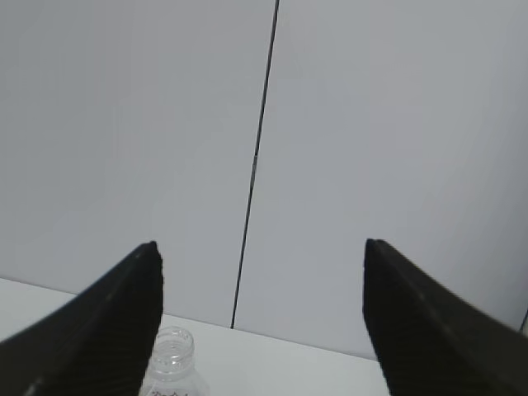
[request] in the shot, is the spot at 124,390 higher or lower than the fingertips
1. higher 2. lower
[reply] 2
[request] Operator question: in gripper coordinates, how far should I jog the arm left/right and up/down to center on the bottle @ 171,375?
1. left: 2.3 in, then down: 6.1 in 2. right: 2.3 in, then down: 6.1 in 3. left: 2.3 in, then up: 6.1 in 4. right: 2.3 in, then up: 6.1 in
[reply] 1
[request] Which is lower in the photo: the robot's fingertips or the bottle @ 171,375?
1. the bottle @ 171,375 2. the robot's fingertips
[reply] 1
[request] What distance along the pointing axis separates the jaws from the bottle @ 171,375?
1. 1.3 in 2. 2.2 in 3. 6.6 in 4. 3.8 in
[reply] 4
